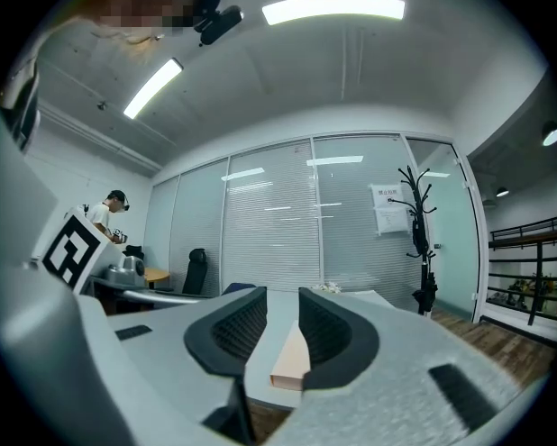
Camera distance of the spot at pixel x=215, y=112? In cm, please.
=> 205.0 centimetres
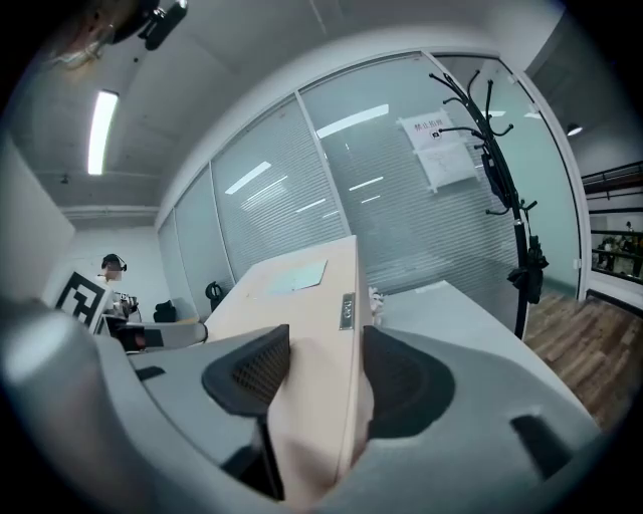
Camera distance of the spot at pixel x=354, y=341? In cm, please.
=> 9.9 centimetres
